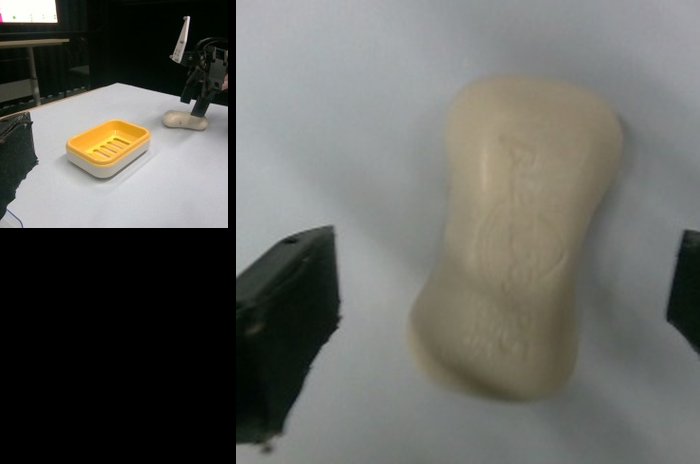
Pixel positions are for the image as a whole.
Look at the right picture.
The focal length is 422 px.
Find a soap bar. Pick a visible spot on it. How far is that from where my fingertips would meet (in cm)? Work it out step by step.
Where the fingertips would meet: at (494, 256), depth ≈ 11.2 cm
Soap bar: at (521, 236), depth ≈ 11.2 cm
Ahead = object depth - fingertip depth = 11.2 - 11.2 = 0.0 cm
Right of the fingertips ≈ 0.7 cm
Down from the fingertips ≈ -0.5 cm
Straight-line distance = √(ahead² + right² + down²) = √(0.0² + 0.7² + (-0.5)²) = 0.9 cm
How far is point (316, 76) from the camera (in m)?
0.140
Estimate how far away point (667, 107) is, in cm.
14.0
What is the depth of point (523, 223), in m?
0.111
